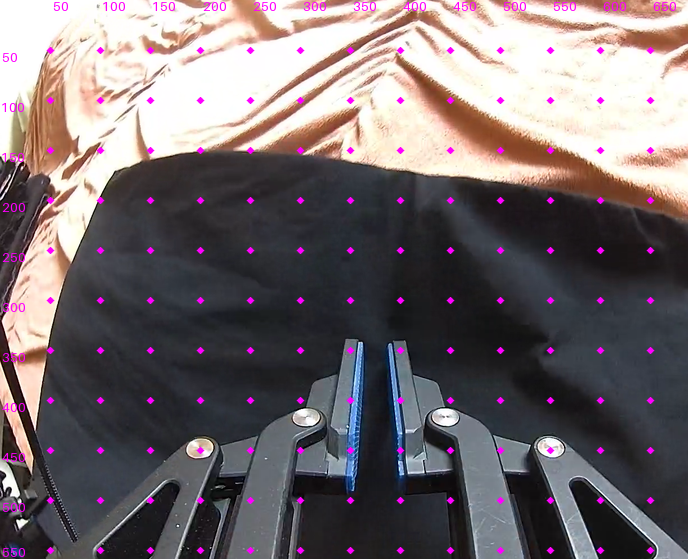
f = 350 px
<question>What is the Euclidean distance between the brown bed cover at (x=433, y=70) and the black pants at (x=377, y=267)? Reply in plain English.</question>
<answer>roughly 13.7 cm</answer>
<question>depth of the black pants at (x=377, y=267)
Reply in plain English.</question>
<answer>The camera is 16.1 cm from the black pants at (x=377, y=267).</answer>
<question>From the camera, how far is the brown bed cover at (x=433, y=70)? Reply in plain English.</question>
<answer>About 19.1 cm from the camera.</answer>
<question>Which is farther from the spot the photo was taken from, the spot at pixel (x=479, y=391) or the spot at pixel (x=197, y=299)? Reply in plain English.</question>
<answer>The spot at pixel (x=197, y=299), it's more distant.</answer>
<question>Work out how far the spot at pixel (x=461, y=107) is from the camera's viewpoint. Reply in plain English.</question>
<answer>17.3 cm.</answer>
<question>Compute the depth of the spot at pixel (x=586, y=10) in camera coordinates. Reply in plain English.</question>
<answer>Roughly 15.9 cm from the viewpoint.</answer>
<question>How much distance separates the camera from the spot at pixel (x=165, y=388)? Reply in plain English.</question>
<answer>Maybe 16.9 cm.</answer>
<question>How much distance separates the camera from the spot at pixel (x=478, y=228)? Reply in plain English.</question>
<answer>The camera is 15.0 cm from the spot at pixel (x=478, y=228).</answer>
